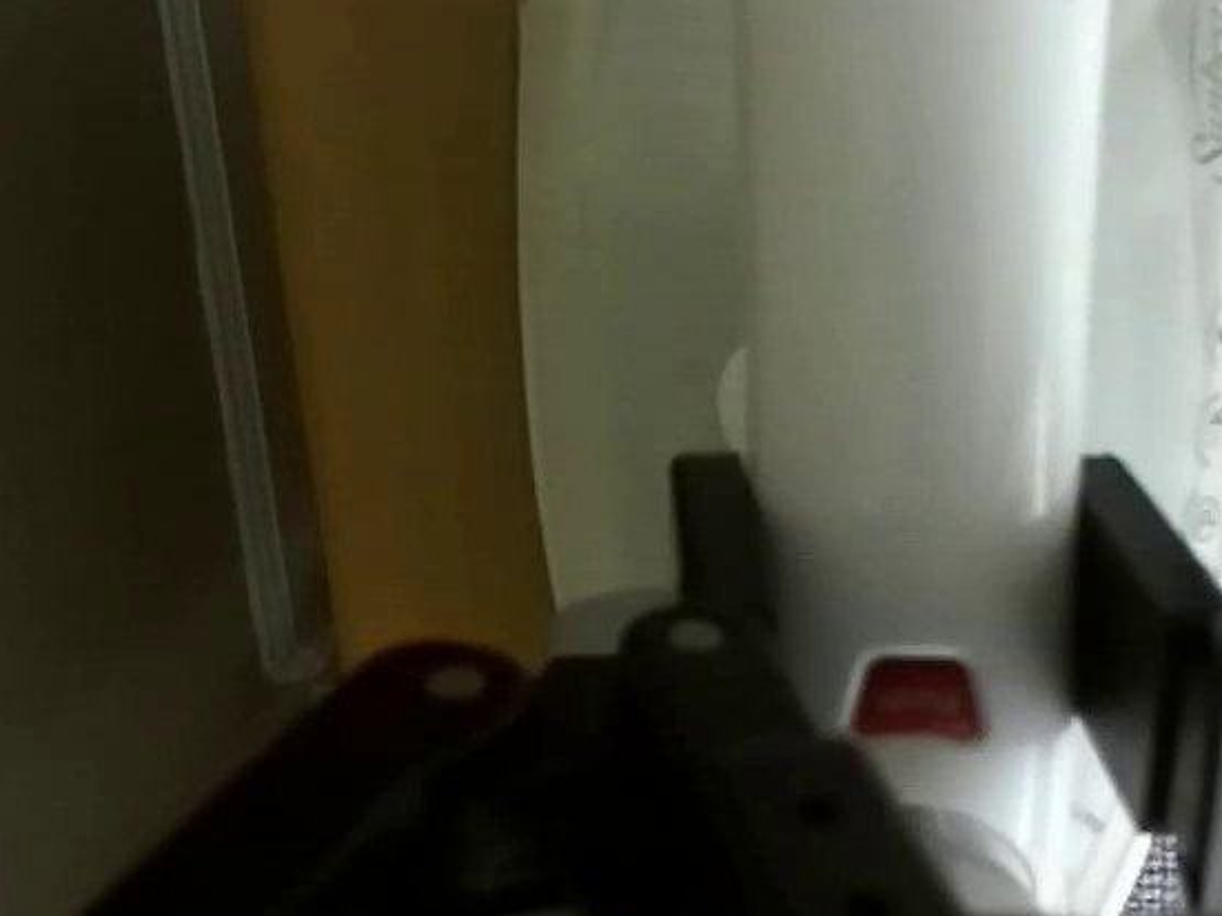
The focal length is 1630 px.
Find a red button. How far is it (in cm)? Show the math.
Pixel: (921, 688)
Edge pixels: (860, 695), (975, 700)
Size in pixels = sqrt((975 - 860)^2 + (700 - 695)^2) = 115 px
True size ≈ 1.1 cm
Depth = focal length * true size / size in pixels = 1630 * 1.1 / 115 = 15.6 cm
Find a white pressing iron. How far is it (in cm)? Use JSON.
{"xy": [901, 72], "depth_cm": 14.1}
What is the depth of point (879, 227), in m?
0.14
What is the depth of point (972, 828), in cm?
15.3
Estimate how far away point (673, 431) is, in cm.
19.6
